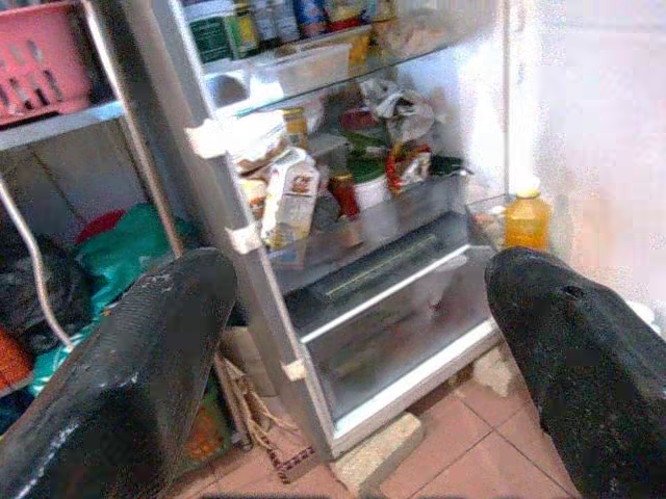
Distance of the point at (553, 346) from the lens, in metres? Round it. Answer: 0.08 metres
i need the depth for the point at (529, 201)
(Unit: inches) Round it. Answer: 25 inches
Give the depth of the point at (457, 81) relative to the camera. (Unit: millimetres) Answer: 811 millimetres
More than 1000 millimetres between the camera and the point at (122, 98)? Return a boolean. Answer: false
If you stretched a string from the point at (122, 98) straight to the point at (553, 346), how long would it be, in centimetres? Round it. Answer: 66 centimetres
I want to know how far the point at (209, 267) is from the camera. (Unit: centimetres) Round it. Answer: 9 centimetres
